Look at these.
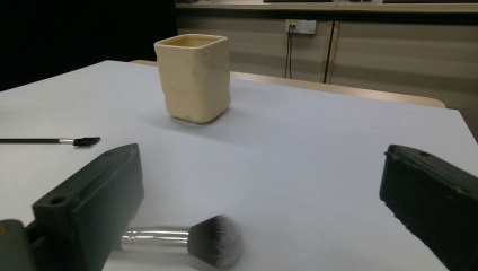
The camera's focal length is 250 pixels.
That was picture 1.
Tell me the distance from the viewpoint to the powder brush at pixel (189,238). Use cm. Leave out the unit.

17.6

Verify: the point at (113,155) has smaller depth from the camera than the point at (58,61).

Yes

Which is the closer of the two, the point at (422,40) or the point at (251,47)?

point at (422,40)

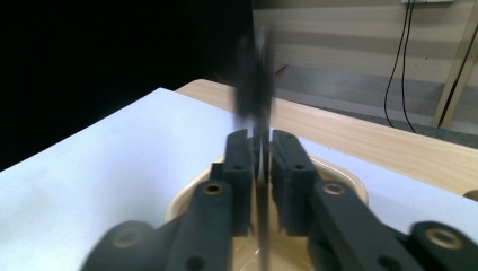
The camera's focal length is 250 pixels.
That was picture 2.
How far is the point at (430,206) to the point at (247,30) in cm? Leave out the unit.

107.0

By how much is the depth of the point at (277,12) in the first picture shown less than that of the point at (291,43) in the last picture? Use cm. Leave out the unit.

38.5

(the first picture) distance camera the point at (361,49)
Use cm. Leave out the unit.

134.5

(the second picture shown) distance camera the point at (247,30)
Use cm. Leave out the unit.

112.6

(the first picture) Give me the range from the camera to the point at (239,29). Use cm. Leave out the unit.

157.5

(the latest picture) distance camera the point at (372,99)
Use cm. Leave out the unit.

136.1

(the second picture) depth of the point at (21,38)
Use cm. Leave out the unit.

73.0

